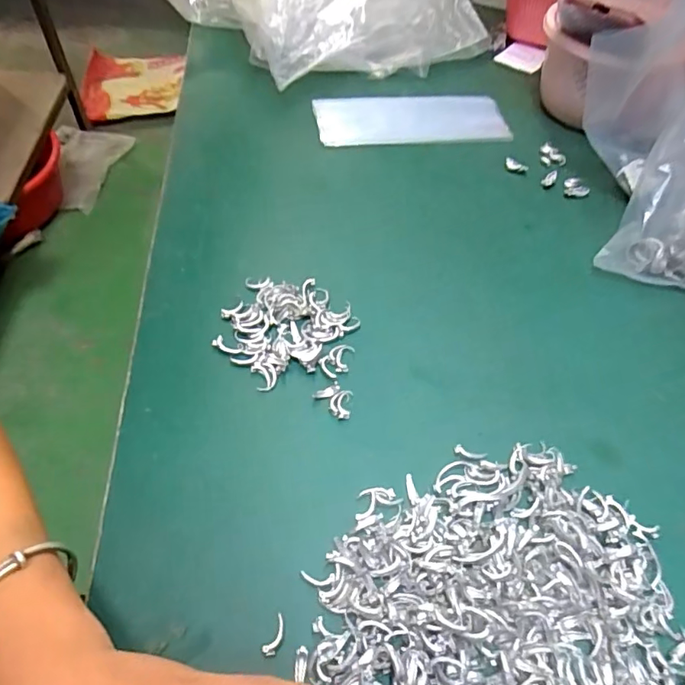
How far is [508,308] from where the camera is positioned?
1.361 feet

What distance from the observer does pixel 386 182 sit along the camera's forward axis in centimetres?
50.4

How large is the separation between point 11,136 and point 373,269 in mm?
1411

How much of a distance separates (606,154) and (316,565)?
459 mm

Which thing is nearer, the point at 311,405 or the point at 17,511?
the point at 17,511

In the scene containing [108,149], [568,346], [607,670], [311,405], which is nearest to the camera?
[607,670]

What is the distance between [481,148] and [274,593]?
45.8 cm

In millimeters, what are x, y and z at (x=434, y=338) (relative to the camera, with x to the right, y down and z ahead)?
(69, -2, 392)

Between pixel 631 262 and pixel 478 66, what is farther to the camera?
pixel 478 66

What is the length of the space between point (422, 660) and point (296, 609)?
0.221ft

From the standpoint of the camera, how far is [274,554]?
0.939ft

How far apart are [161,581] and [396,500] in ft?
0.45

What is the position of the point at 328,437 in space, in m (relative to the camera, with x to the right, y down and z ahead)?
(-0.009, 0.061, 0.335)

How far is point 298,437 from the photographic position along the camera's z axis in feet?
1.09

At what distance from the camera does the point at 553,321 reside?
41.1 centimetres

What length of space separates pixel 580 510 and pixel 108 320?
1.20 meters

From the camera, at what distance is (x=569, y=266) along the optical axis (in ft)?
1.47

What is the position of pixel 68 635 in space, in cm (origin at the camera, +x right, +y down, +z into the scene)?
(-11.3, 12.1, 20.9)

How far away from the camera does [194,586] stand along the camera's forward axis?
0.27 meters

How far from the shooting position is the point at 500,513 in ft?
1.00

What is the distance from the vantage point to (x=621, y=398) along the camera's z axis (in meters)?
0.37

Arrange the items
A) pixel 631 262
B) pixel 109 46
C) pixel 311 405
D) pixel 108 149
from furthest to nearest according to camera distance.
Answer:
pixel 109 46 → pixel 108 149 → pixel 631 262 → pixel 311 405
